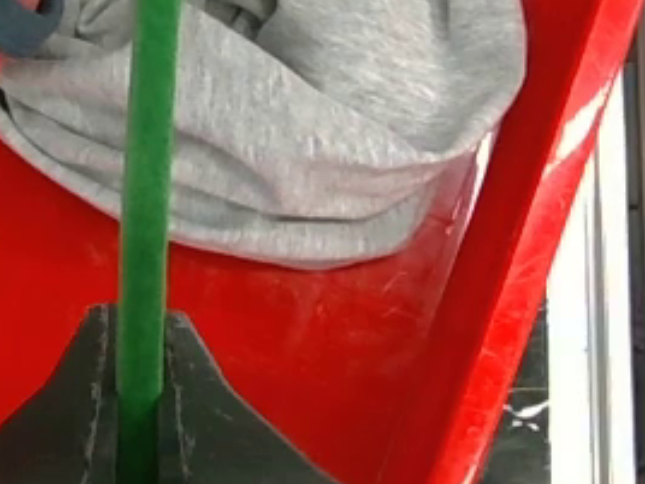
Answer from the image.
<question>I need to know if the spot at pixel (458, 136) is closer than 20 cm to the camera. Return a boolean.</question>
<answer>false</answer>
<question>Where along the depth axis is the spot at pixel (338, 18), counting from the camera? (in centimeters) Digits only.</question>
<answer>32.4</answer>
<question>Note to self: check how much farther the spot at pixel (205, 304) is from the camera than the spot at pixel (477, 321). (in centimeters) Digits only.</question>
<answer>6.3</answer>
